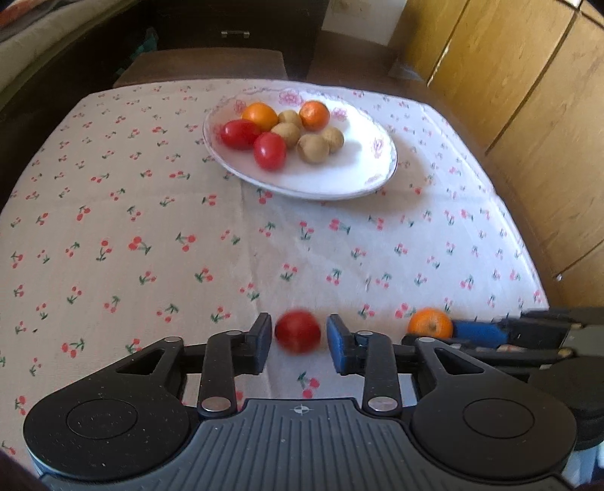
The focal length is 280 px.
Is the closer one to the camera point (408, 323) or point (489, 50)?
point (408, 323)

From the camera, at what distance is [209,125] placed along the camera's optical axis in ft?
0.744

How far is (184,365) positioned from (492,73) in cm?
98.2

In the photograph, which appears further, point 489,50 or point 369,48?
point 369,48

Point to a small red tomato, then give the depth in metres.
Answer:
(297, 331), 0.150 metres

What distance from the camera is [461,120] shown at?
760 millimetres

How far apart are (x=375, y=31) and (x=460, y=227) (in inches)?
51.62

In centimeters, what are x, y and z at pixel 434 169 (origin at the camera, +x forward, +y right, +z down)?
(30.9, 16.4, -10.6)

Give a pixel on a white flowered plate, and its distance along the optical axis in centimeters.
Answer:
(378, 178), 23.4 centimeters

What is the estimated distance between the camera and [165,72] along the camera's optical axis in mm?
333

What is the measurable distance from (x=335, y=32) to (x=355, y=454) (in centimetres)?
145.8

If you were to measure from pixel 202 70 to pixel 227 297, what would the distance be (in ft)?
1.214

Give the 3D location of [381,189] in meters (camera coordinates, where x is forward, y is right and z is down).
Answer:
(0.267, 0.080, -0.066)

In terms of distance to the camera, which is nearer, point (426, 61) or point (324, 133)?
point (324, 133)

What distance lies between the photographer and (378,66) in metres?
1.147

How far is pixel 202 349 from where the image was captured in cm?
9.5

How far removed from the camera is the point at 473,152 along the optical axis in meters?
0.739

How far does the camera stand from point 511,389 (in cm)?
5.4

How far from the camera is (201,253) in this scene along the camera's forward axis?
0.195 meters
